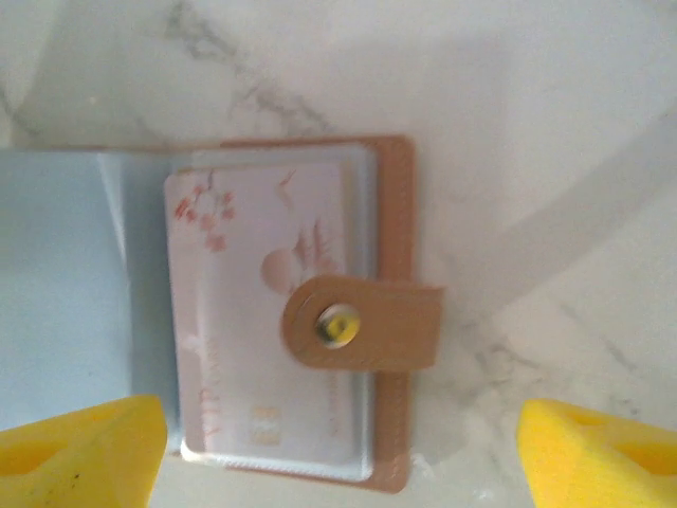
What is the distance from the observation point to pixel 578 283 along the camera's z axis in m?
0.112

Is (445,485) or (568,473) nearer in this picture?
(568,473)

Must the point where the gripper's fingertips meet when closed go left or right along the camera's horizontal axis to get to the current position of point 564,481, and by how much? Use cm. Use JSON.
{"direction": "right", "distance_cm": 4.1}

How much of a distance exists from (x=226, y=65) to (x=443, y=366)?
0.373 feet

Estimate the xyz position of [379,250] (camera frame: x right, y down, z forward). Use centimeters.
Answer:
(1.1, -0.2, 11.7)

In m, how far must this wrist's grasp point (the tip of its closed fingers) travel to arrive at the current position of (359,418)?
0.029

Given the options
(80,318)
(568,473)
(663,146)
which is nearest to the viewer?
(568,473)

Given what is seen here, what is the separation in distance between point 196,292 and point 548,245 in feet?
0.332

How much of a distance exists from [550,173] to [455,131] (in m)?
0.028

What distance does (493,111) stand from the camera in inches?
4.50

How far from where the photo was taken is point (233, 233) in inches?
4.71

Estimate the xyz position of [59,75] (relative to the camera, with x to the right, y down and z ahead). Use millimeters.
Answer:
(-97, -63, 143)

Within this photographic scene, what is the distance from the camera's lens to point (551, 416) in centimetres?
8.0

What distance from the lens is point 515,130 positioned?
11.3 centimetres

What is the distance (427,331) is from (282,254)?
1.75 inches

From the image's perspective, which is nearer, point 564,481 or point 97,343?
point 564,481

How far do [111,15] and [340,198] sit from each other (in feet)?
0.336

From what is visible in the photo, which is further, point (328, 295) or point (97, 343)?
point (97, 343)

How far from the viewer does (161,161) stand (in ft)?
0.398

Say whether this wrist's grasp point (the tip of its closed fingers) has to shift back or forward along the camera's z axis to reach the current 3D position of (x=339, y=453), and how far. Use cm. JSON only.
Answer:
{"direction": "forward", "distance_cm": 2.8}

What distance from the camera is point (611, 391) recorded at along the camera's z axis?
112 mm

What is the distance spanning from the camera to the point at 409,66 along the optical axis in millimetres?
118

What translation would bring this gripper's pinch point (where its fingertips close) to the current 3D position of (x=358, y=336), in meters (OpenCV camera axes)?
(0.004, -0.018, 0.004)

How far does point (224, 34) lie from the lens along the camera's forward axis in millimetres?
129

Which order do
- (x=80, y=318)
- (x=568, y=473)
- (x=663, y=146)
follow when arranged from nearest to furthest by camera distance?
(x=568, y=473) < (x=663, y=146) < (x=80, y=318)

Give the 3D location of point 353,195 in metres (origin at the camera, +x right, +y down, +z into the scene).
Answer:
(0.004, -0.017, 0.116)

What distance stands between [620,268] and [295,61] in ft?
0.357
